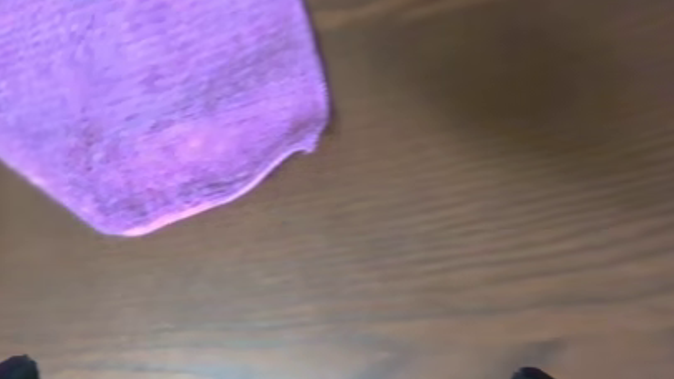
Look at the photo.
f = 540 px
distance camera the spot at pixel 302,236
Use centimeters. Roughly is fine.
29 cm
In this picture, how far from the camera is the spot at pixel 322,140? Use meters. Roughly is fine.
0.30 m
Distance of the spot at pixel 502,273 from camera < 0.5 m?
yes
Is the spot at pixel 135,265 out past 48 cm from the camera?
no
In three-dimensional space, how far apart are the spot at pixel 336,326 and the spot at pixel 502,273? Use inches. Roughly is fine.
3 in
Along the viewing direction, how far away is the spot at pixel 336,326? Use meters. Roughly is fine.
0.28 m
